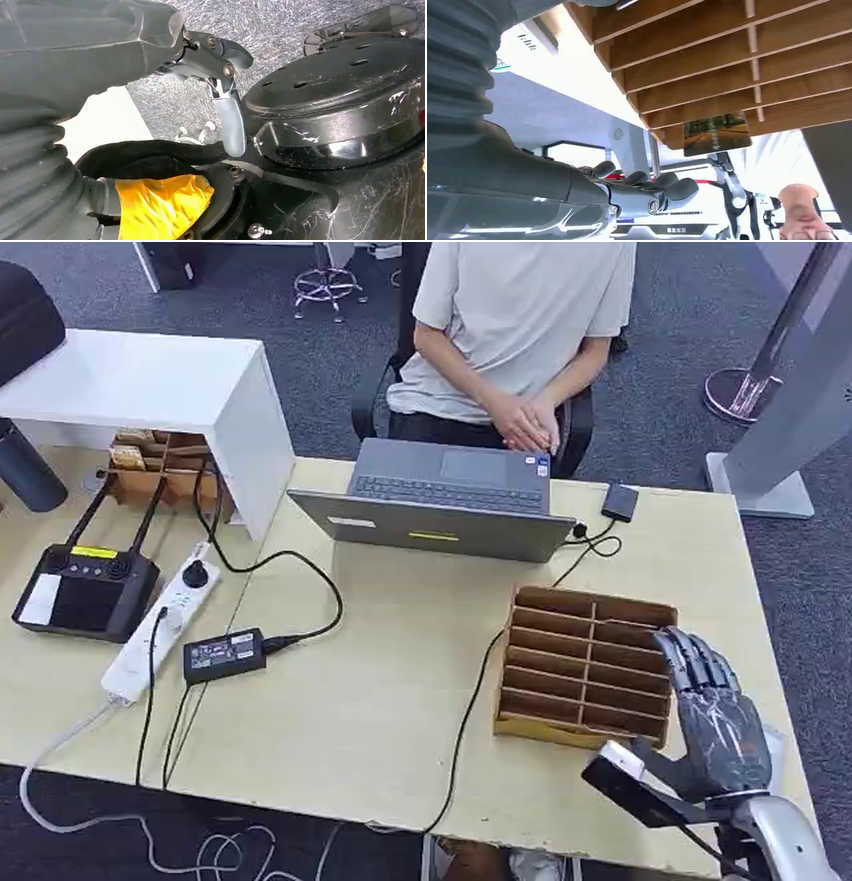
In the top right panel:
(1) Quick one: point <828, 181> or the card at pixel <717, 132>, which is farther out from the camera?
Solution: point <828, 181>
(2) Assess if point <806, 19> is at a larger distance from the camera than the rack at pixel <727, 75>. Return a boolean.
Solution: False
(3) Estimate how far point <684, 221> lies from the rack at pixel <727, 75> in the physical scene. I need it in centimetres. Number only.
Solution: 674.9
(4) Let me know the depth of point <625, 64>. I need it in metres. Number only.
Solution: 0.164
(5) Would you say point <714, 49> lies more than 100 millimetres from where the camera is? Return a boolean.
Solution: True
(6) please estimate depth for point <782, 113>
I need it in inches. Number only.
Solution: 7.7
